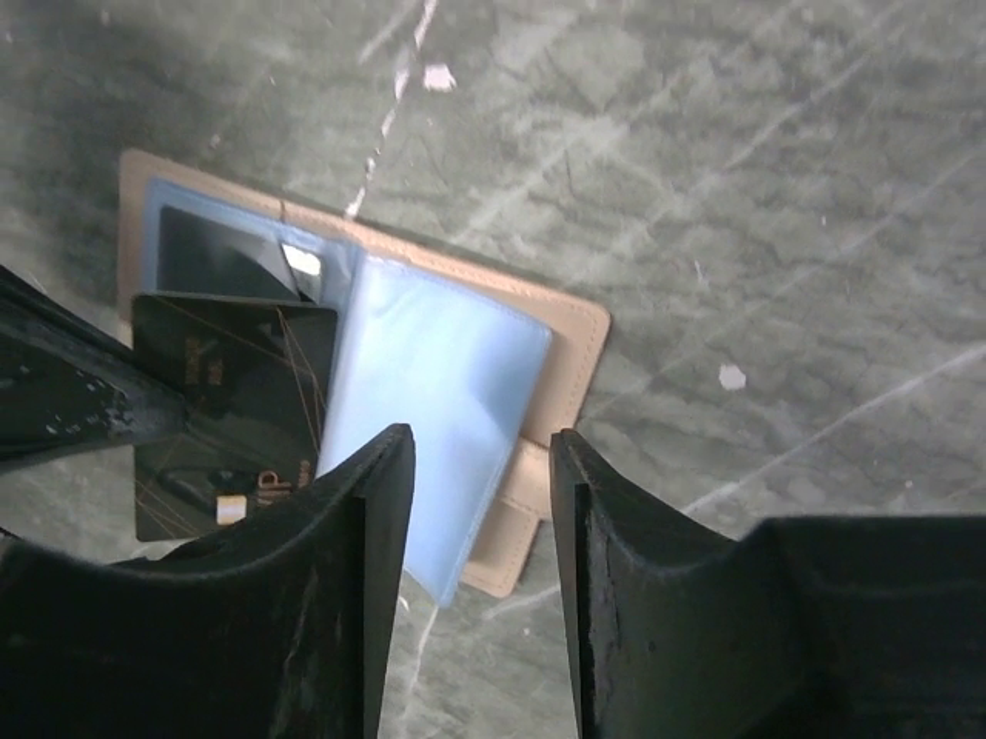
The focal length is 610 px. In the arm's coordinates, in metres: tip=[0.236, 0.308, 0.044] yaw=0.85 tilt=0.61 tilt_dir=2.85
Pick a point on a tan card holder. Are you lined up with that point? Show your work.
Tan card holder: pixel (580, 322)
Where the gripper would land, going straight down: (521, 391)
Offset right in the image: about 0.015 m
Offset up in the image: about 0.021 m
Image right, in the arm's axes = (cos(yaw), sin(yaw)) = (cos(0.85), sin(0.85)) = (0.660, 0.751)
Image up, in the arm's axes = (-sin(yaw), cos(yaw)) = (-0.751, 0.660)
Move = offset right * image right + offset up * image up = 0.015 * (0.660, 0.751) + 0.021 * (-0.751, 0.660) = (-0.006, 0.025) m
Goal = tip + move = (0.236, 0.308) + (-0.006, 0.025) = (0.230, 0.333) m
Distance to move = sqrt((-0.006)^2 + 0.025^2) = 0.026 m
Lined up (within 0.02 m)? 0.026 >= 0.02, so no
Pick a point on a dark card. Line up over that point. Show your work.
Dark card: pixel (207, 257)
Where the gripper would land, going straight down: (521, 391)
Offset right in the image: about -0.099 m
Offset up in the image: about 0.035 m
Image right, in the arm's axes = (cos(yaw), sin(yaw)) = (cos(0.85), sin(0.85)) = (0.660, 0.751)
Image up, in the arm's axes = (-sin(yaw), cos(yaw)) = (-0.751, 0.660)
Move = offset right * image right + offset up * image up = -0.099 * (0.660, 0.751) + 0.035 * (-0.751, 0.660) = (-0.092, -0.051) m
Goal = tip + move = (0.236, 0.308) + (-0.092, -0.051) = (0.144, 0.257) m
Distance to move = sqrt((-0.092)^2 + (-0.051)^2) = 0.105 m
Lined up to begin with (within 0.02 m)? 0.105 >= 0.02, so no
